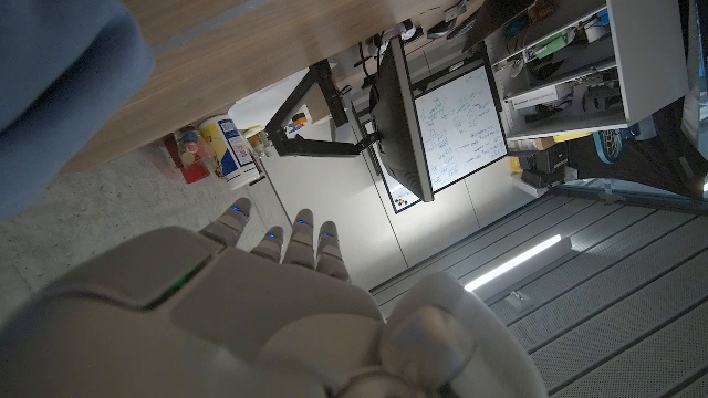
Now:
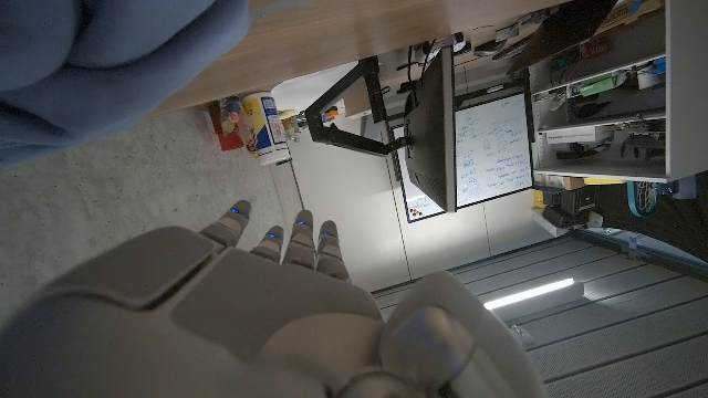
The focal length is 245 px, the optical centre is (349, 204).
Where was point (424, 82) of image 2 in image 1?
[381, 75]
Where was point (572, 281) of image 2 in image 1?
[559, 237]
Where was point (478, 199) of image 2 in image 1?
[458, 176]
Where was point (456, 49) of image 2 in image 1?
[406, 37]
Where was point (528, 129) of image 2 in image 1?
[494, 100]
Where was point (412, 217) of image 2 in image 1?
[398, 207]
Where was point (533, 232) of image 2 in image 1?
[516, 197]
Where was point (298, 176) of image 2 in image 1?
[277, 189]
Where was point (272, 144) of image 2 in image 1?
[239, 167]
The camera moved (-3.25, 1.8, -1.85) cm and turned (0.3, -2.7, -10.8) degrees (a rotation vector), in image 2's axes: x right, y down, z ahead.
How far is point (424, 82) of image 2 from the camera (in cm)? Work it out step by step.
In image 1: (381, 75)
Lens distortion: small, but non-square pixels can throw off triangulation
Depth by eye ≈ 70.9 cm
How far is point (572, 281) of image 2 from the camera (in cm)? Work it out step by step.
In image 1: (559, 237)
Lens distortion: small
Without the rotation = (559, 237) rotated by (-0.3, 2.7, 10.8) degrees = (569, 281)
Shift in x = 569 - 572 = -3 px, too small to triangulate
Depth by eye ≈ 179.2 cm
